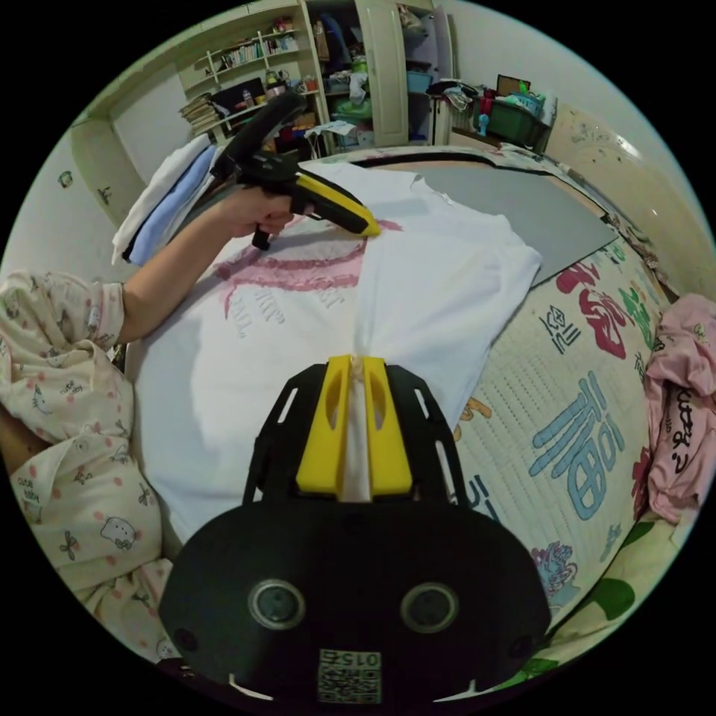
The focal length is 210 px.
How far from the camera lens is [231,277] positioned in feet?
1.368

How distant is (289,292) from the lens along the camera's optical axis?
37.2cm

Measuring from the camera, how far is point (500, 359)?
0.288 m

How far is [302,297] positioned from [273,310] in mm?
58

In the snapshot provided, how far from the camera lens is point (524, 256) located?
0.362 metres

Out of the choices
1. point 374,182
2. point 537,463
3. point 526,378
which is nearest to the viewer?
point 537,463

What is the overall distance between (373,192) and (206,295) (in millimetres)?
561

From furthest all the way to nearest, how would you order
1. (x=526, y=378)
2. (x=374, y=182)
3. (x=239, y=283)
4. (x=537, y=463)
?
(x=374, y=182), (x=239, y=283), (x=526, y=378), (x=537, y=463)

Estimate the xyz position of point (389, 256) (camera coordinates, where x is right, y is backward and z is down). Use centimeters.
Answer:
(6.0, -38.8, -21.6)

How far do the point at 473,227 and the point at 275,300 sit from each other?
1.628ft

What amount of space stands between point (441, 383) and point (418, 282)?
7.47 inches

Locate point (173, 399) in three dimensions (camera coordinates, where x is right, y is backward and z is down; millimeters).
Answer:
(-367, -314, 70)

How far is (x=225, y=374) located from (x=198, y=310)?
0.214m

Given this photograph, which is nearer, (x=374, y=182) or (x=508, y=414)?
(x=508, y=414)

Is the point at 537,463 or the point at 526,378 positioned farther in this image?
the point at 526,378

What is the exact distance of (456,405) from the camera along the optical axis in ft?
0.883

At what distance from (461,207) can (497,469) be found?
0.641 meters

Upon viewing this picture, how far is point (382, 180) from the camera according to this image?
1.829 feet

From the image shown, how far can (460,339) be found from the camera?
0.304 metres

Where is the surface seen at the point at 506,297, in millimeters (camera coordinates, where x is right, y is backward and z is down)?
(274, -326, -125)

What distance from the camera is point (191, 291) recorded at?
1.398 ft

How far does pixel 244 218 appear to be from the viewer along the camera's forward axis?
1.051 ft
